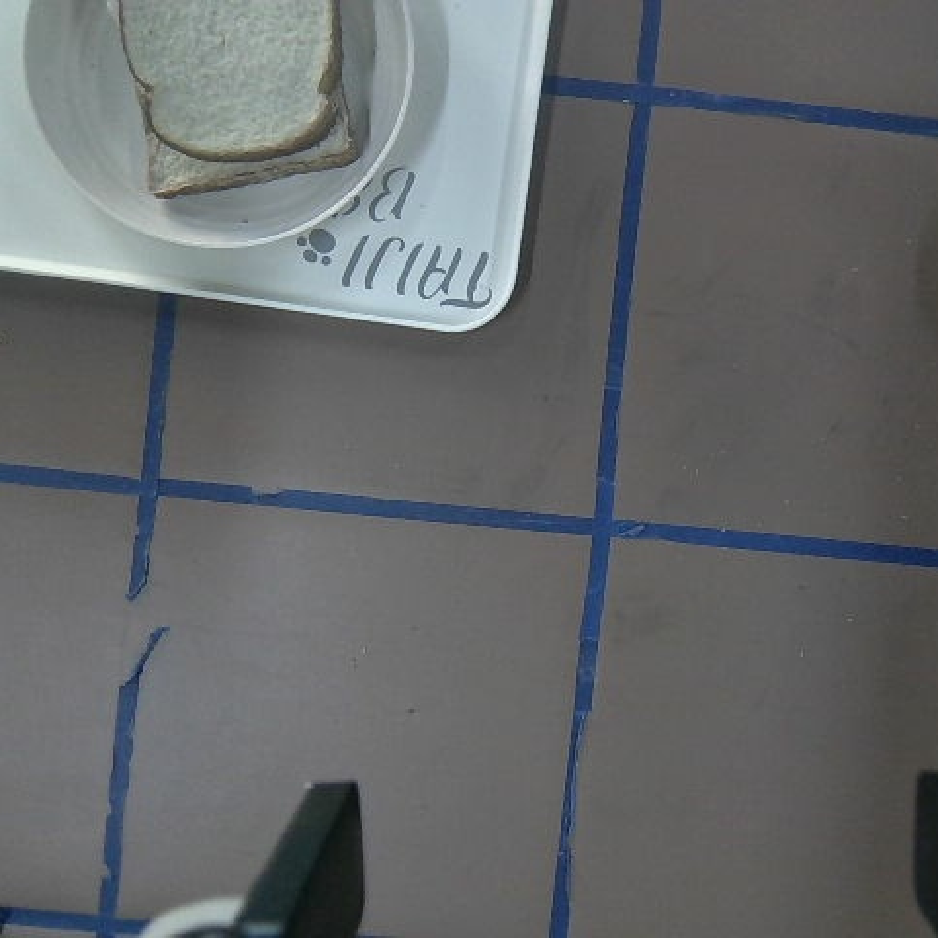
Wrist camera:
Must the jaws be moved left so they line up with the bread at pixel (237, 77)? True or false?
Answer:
True.
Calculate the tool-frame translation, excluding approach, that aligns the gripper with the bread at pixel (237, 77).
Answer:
Left 17.5 centimeters; up 21.8 centimeters.
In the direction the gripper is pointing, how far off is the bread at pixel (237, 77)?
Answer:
Approximately 31.4 centimeters.
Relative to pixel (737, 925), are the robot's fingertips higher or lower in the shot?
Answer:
Higher.
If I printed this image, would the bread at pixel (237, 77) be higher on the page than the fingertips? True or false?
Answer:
True.
